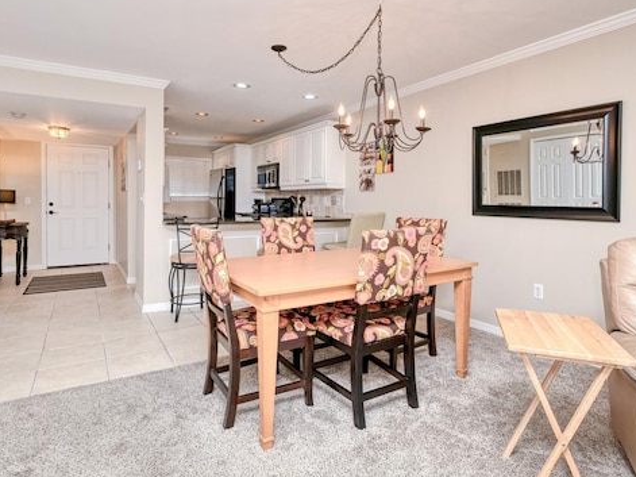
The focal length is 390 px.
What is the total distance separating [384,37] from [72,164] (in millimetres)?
5757

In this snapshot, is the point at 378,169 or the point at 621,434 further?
the point at 378,169

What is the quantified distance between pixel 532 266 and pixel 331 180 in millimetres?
2604

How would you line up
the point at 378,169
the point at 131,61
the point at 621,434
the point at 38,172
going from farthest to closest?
the point at 38,172, the point at 378,169, the point at 131,61, the point at 621,434

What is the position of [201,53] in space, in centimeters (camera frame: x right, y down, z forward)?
(-96, -152, 313)

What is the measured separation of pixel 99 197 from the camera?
260 inches

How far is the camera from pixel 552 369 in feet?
5.79

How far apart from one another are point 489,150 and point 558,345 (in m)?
2.42

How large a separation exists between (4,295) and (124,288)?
131 centimetres

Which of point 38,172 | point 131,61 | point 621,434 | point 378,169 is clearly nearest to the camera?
point 621,434

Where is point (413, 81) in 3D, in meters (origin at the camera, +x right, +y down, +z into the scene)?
(0.96, -1.58, 3.98)

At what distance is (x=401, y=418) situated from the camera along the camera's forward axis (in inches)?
84.1

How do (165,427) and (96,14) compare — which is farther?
(96,14)

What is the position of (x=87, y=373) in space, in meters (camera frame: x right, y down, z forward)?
(-1.54, 0.89, 2.57)

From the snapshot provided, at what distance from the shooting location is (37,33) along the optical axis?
2670mm

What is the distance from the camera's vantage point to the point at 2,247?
5.64 meters

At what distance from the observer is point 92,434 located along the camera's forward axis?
190 centimetres

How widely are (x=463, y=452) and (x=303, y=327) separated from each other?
3.05 feet

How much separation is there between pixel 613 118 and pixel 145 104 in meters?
3.90

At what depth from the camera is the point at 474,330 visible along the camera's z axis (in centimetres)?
361

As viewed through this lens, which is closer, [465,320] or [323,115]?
[465,320]

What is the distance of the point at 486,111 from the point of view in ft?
11.5

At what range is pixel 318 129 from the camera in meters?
5.15
